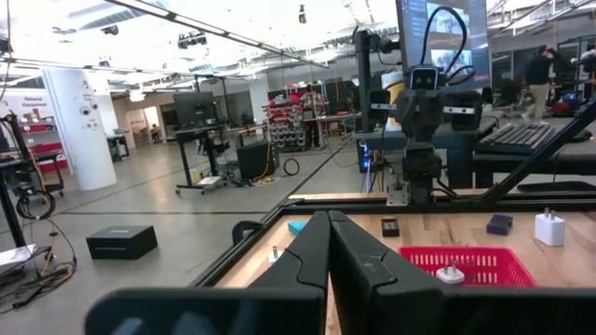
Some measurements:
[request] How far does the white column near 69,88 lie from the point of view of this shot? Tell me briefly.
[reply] Estimated at 4.5 m.
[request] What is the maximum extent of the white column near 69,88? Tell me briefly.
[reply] Around 1.9 m long.
